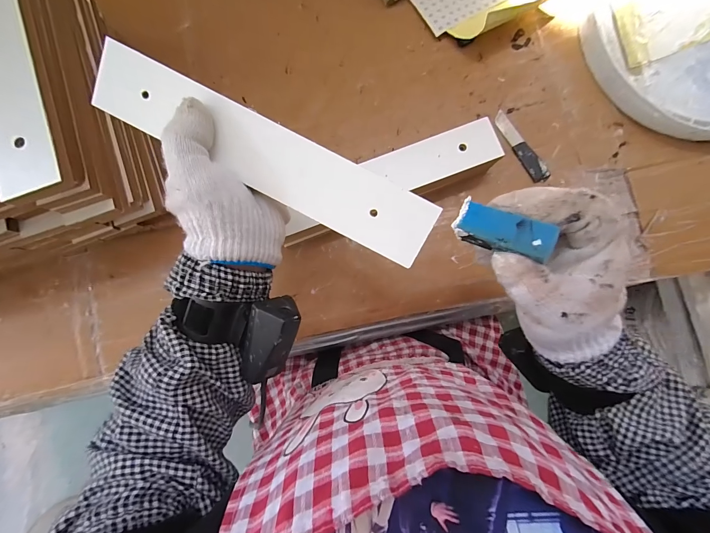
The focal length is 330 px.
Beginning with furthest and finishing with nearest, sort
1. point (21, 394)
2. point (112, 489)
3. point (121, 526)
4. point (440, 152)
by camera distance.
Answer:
1. point (21, 394)
2. point (440, 152)
3. point (112, 489)
4. point (121, 526)

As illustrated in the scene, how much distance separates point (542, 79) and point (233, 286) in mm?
467

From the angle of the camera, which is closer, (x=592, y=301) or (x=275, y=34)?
(x=592, y=301)

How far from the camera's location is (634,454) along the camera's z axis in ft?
0.827

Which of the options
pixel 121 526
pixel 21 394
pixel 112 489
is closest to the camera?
pixel 121 526

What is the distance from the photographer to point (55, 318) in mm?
411

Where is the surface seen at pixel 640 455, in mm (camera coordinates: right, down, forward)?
(219, 145, 249)

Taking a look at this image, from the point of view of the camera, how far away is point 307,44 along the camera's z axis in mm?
445

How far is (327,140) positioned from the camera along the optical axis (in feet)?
1.388

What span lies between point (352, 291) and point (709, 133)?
18.58 inches

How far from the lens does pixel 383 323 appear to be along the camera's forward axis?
415 millimetres

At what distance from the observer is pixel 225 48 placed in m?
0.446

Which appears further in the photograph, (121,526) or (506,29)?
(506,29)

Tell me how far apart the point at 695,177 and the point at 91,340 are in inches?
31.20

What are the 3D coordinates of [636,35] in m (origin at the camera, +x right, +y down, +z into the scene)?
(0.344, -0.281, 0.397)

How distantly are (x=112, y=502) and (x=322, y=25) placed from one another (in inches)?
21.74

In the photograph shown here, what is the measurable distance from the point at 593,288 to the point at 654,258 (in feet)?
0.995

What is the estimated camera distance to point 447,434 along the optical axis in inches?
6.92

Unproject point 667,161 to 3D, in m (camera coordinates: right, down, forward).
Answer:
(0.406, -0.136, 0.422)

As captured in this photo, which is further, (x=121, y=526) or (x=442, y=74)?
(x=442, y=74)

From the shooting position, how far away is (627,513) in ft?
0.592

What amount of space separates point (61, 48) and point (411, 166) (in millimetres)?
362

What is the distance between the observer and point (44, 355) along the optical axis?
414 mm
